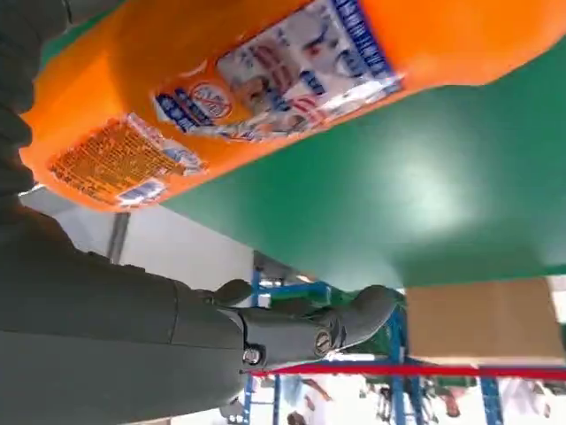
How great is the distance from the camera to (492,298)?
56.8 cm

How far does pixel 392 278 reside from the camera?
0.570 m

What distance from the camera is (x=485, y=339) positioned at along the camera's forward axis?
0.556 m

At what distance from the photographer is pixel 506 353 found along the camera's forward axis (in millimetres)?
536

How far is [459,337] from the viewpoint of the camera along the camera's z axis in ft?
1.882
